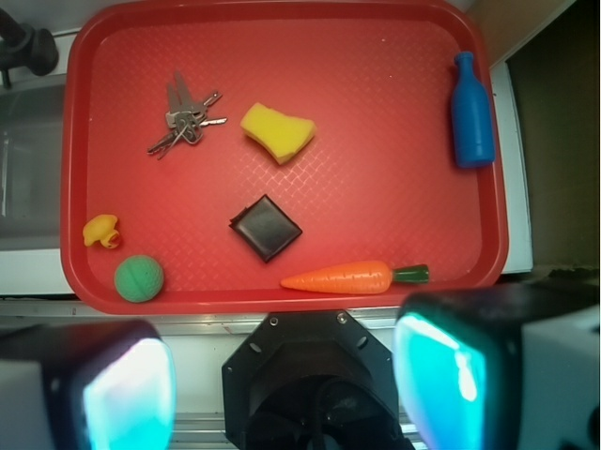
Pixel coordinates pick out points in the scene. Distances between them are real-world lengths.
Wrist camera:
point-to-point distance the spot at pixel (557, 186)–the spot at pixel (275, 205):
25.7 centimeters
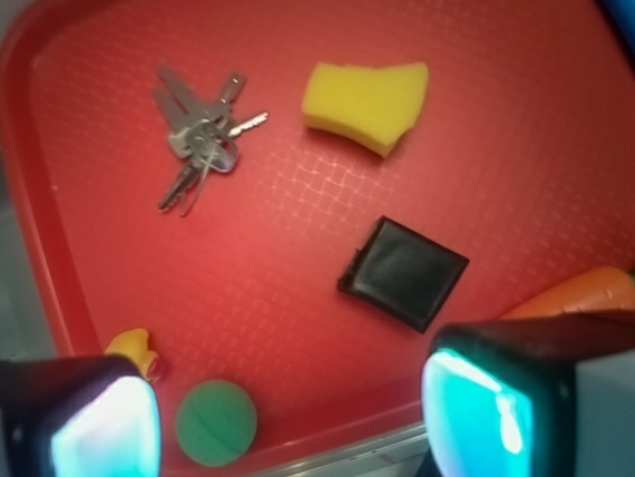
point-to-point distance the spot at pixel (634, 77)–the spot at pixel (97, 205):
32.1 centimeters
